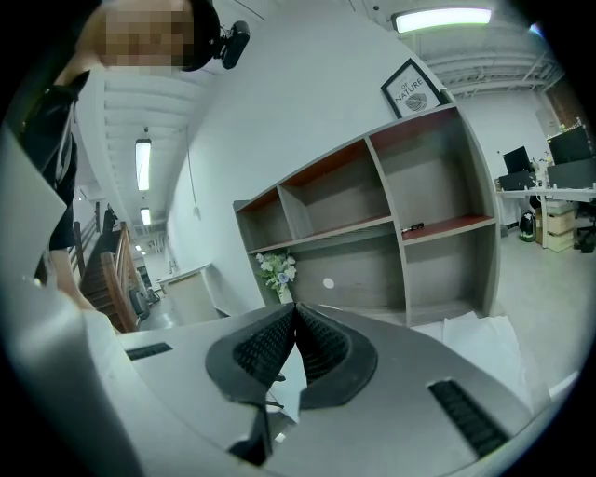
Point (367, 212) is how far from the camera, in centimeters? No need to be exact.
about 44 centimeters
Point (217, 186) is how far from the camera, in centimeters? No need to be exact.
about 97 centimeters
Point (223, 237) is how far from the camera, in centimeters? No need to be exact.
about 106 centimeters
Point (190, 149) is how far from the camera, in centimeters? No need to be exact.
about 126 centimeters
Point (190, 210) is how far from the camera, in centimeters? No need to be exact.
about 147 centimeters
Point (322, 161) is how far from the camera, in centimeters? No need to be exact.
about 38 centimeters
